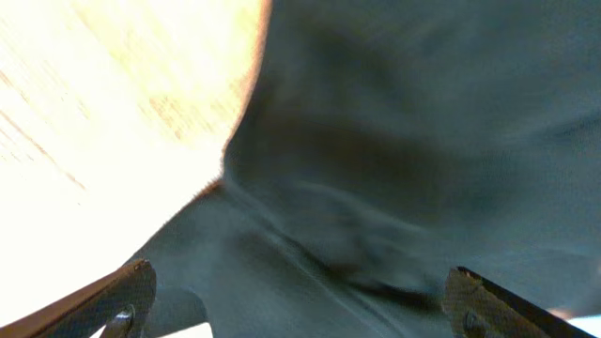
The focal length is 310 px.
Question: Please say distance from gripper finger tip until the cloth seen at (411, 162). Give it in centimetres. Roughly is fine.
Answer: 9 cm

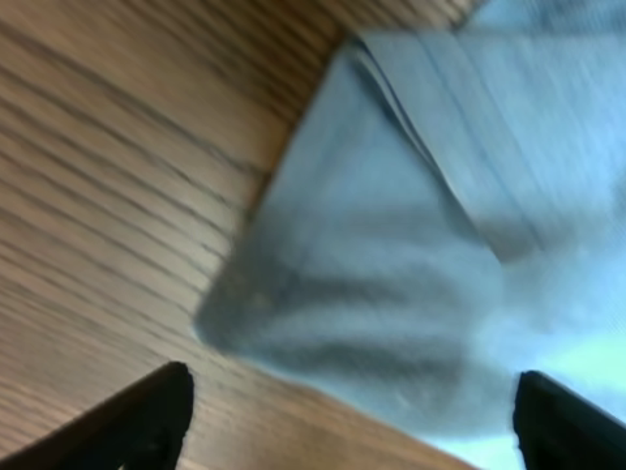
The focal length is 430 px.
Question: Please say distance from gripper finger tip until the grey garment seen at (513, 226). Give it in centimetres. Roughly is fine.
Answer: 6 cm

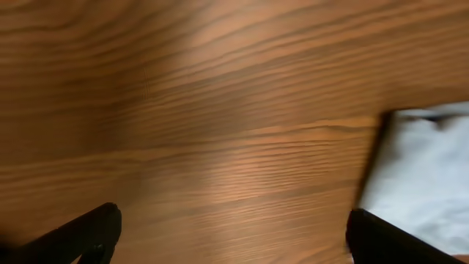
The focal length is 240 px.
Question: Please say distance from gripper finger tip until the grey garment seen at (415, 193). Give it in centimetres. Roughly is fine.
Answer: 28 cm

